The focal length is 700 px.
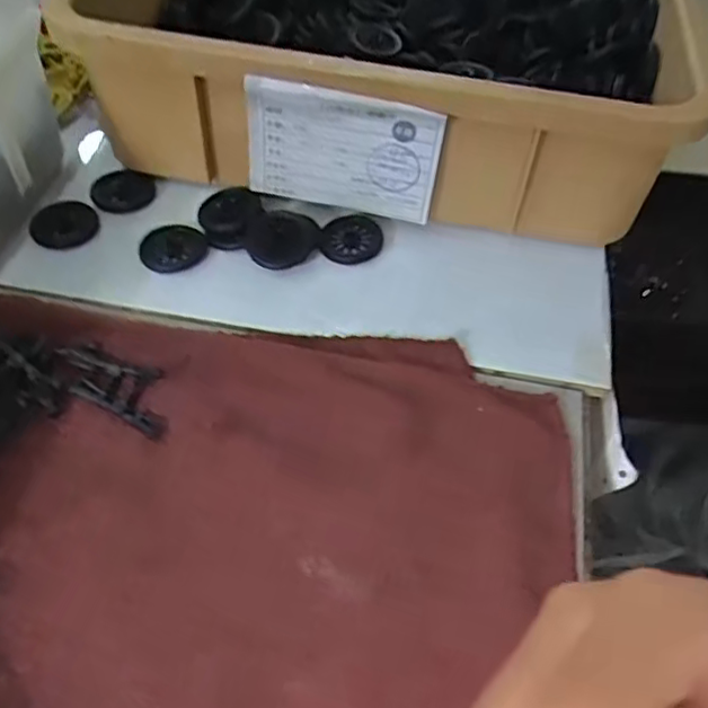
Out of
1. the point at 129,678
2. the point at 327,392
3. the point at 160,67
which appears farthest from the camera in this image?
the point at 160,67

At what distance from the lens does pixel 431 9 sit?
0.59m

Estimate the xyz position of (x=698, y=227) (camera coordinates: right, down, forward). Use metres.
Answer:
(0.538, -0.198, 1.093)

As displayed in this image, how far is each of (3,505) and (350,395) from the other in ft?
0.53

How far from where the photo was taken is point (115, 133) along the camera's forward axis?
1.421 ft

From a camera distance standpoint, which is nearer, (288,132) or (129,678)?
(129,678)

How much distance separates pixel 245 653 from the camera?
0.27 meters

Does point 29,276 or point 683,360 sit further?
point 683,360

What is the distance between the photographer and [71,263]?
419mm

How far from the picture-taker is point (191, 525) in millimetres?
307

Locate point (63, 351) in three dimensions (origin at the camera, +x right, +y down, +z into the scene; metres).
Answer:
(-0.145, -0.001, 0.353)

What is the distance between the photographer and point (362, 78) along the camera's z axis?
1.183 feet

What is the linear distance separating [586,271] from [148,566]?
0.30 metres

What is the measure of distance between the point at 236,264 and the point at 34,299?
0.362ft

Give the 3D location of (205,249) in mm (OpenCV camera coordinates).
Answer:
(-88, -62, 420)

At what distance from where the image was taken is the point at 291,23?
53.2 centimetres

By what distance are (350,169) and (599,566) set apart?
2.348ft

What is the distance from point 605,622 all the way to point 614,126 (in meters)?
0.27

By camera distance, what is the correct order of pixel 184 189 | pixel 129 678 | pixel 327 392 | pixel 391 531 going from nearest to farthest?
pixel 129 678 < pixel 391 531 < pixel 327 392 < pixel 184 189

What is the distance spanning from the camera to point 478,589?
292 millimetres

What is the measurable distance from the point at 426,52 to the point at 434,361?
230mm

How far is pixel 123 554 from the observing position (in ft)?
0.98

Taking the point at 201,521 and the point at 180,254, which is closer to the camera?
the point at 201,521
